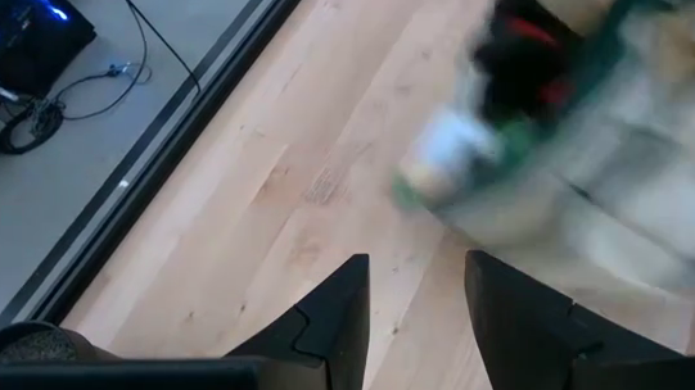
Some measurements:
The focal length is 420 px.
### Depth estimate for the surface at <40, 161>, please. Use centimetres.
184.4

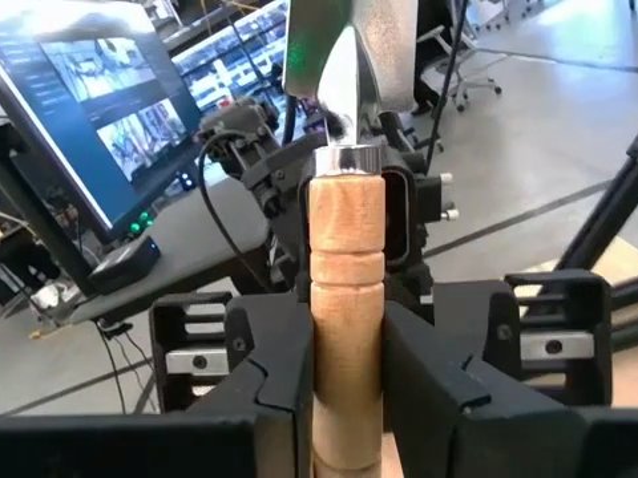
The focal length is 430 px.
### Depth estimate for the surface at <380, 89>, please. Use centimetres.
10.8

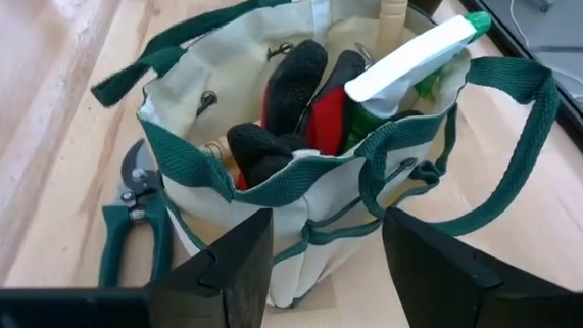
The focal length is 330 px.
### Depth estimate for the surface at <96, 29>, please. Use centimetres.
43.1

